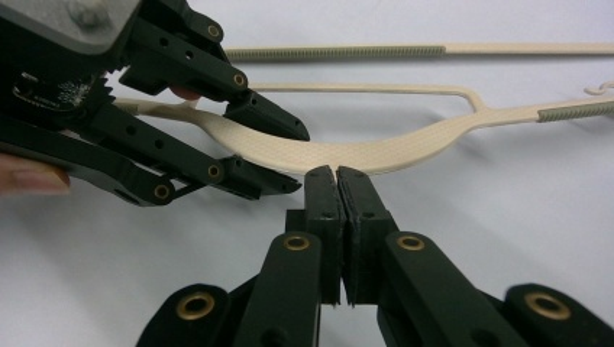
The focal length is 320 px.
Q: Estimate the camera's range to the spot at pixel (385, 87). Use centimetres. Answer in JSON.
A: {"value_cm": 20}
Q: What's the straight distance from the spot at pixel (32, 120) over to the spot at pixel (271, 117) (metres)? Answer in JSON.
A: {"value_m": 0.09}
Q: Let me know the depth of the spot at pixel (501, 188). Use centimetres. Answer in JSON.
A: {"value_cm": 17}
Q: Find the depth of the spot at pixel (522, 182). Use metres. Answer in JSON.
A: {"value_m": 0.17}
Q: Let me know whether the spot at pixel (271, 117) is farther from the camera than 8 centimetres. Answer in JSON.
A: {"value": true}
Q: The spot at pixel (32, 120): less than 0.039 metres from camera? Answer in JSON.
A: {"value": false}
